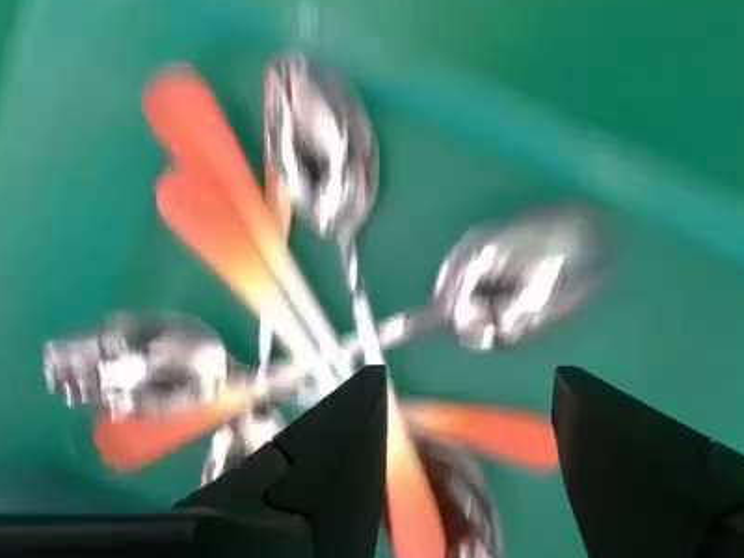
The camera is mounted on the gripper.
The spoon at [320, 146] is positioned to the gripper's left.
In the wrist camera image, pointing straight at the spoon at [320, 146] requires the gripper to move up.
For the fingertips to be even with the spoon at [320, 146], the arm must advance 9.0 cm.
